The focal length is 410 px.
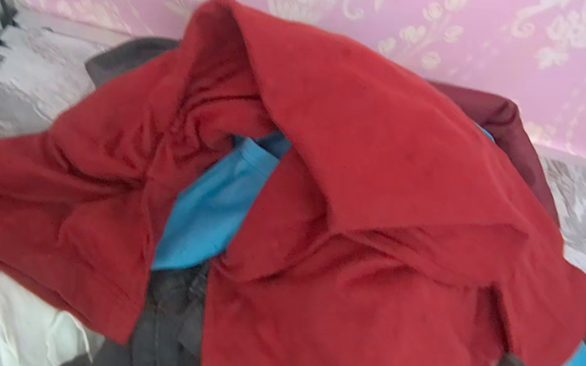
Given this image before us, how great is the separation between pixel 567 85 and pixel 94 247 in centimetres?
51.1

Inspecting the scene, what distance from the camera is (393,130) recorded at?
254mm

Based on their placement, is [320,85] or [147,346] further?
[147,346]

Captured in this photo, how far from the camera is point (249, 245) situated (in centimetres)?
25.5

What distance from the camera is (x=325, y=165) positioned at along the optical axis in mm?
228

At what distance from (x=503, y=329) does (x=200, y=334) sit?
0.215 meters

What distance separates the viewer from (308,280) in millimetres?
252

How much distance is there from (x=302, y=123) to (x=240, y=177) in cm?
7.2

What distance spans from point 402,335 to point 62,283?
211 mm

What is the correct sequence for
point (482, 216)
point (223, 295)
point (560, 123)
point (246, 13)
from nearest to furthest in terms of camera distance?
point (246, 13)
point (482, 216)
point (223, 295)
point (560, 123)

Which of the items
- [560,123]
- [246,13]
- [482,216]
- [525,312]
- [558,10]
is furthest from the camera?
[560,123]

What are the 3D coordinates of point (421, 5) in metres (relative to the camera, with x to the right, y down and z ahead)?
(0.131, -0.170, 0.407)

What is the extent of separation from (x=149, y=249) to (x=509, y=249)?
9.37 inches

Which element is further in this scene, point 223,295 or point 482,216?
point 223,295

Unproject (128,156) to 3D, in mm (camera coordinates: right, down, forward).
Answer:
(-114, -18, 284)

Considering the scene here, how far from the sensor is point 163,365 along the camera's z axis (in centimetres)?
28.2

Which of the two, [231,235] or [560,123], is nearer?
[231,235]

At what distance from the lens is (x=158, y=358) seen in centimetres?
28.0

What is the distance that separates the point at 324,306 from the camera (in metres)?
0.246

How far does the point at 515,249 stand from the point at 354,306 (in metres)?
0.126

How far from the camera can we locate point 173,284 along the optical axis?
279 mm

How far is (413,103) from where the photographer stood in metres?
0.271

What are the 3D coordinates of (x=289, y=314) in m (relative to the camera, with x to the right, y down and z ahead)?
(-0.002, 0.073, 0.255)
